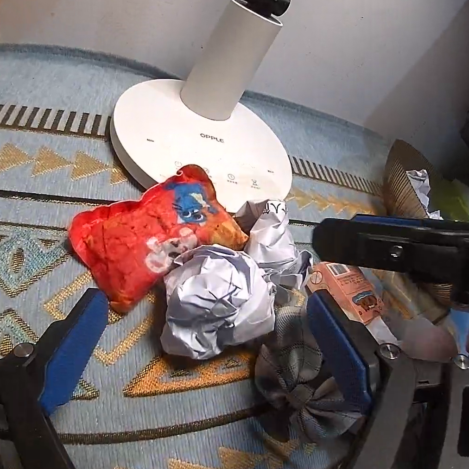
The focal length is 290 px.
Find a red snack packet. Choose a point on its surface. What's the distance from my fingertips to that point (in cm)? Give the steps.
Where the fingertips would meet: pixel (205, 289), depth: about 13.1 cm
Red snack packet: pixel (129, 242), depth: about 13.3 cm
Forward = object depth - fingertip depth = 13.3 - 13.1 = 0.2 cm
Right of the fingertips: about -3.6 cm
Down from the fingertips: about -2.2 cm
Distance = sqrt(forward^2 + right^2 + down^2) = sqrt(0.2^2 + (-3.6)^2 + (-2.2)^2) = 4.2 cm
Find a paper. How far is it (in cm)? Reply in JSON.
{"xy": [220, 297], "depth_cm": 10.3}
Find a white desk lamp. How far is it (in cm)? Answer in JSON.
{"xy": [166, 125], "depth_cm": 20.5}
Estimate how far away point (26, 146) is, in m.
0.162
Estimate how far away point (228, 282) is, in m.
0.107
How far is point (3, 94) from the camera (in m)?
0.176
